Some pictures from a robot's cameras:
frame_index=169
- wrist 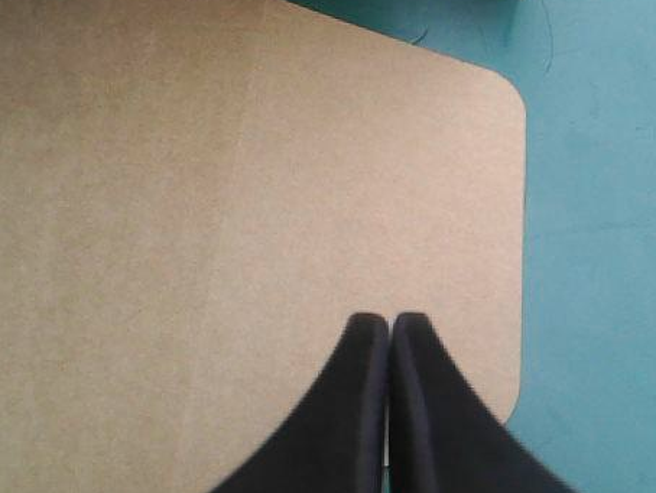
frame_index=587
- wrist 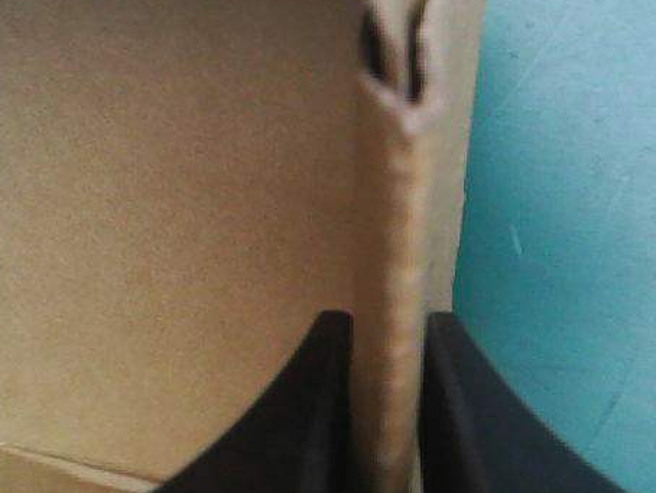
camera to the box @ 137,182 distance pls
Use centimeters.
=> 19.4
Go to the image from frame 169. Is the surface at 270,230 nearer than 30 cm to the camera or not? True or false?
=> true
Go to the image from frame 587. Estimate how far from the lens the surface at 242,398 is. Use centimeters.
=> 21.5
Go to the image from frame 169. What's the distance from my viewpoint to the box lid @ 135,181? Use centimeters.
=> 24.9
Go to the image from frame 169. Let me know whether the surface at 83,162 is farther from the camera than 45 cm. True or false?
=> false
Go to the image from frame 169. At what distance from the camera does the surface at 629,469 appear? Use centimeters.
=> 20.4
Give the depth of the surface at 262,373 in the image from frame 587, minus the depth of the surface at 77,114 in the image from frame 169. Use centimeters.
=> -5.1
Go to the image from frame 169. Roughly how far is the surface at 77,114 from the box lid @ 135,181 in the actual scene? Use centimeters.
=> 3.6
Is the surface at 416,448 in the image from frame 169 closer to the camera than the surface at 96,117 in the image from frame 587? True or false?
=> true
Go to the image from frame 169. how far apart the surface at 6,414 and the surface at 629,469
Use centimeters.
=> 18.5
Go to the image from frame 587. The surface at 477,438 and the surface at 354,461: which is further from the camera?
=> surface at 354,461
